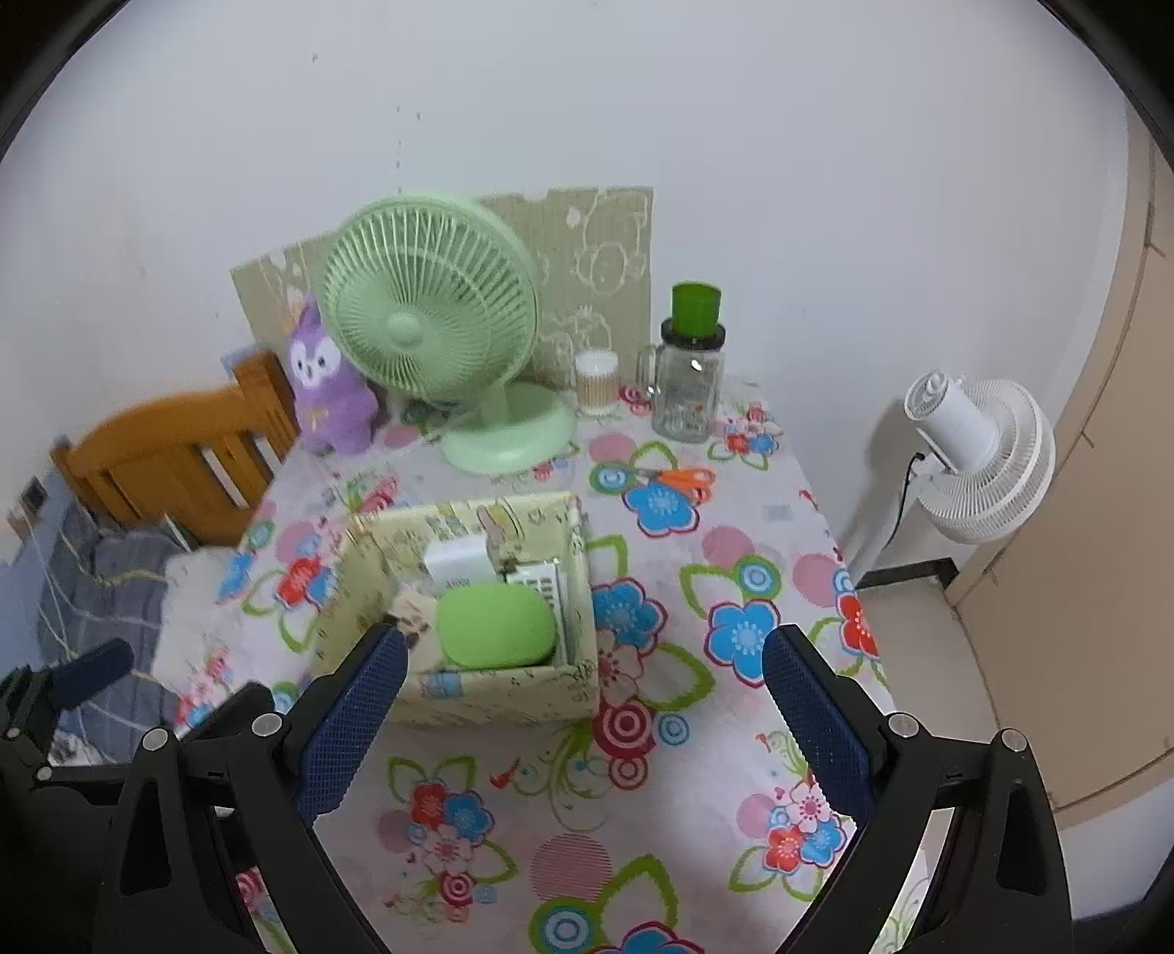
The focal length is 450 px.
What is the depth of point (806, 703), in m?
0.08
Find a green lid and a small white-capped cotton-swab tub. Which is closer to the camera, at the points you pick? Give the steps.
Green lid: at (696, 311), depth ~ 42.7 cm
Small white-capped cotton-swab tub: at (596, 382), depth ~ 55.3 cm
Compare the depths: 42.7 < 55.3
Answer: green lid
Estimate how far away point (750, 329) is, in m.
0.58
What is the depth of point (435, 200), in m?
0.27
